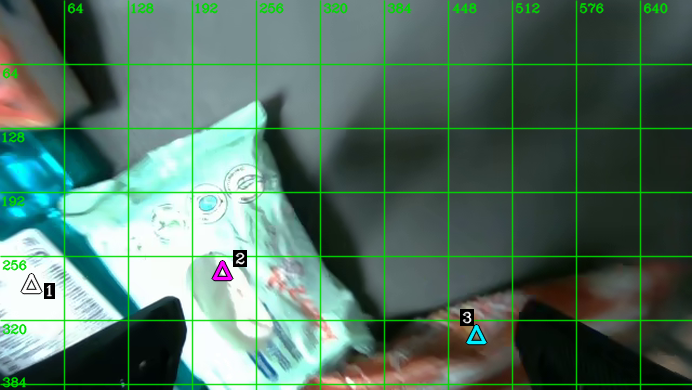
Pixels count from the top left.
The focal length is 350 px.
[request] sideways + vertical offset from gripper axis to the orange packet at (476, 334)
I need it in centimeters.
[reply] 6.0 centimeters right, 5.7 centimeters down
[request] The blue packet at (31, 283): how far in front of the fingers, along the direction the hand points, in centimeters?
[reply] around 3.1 centimeters
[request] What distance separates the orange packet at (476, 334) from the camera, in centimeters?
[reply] around 16.2 centimeters
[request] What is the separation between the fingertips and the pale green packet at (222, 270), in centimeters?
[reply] around 6.5 centimeters
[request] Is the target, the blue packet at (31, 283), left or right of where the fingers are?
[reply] left
